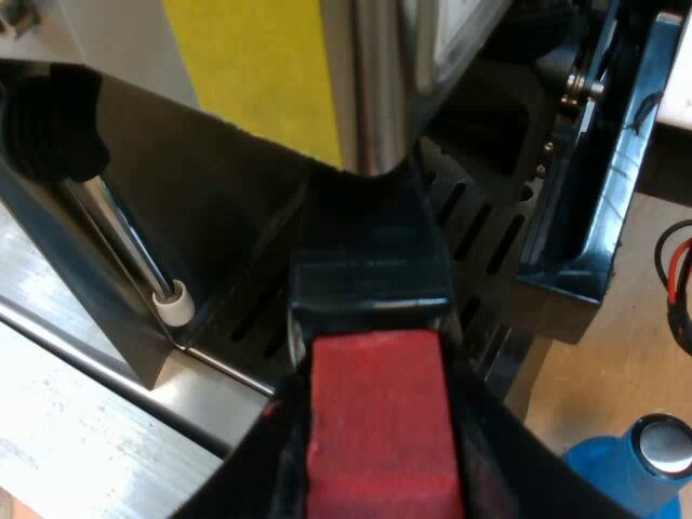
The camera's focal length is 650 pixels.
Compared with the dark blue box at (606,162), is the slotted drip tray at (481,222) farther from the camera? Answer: Yes
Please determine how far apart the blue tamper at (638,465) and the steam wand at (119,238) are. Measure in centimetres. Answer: 18.7 centimetres
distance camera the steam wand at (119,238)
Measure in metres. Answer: 0.205 metres
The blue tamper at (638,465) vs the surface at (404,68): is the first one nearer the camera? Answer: No
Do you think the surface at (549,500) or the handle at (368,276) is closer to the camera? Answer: The surface at (549,500)
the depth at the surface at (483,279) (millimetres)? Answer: 280 millimetres
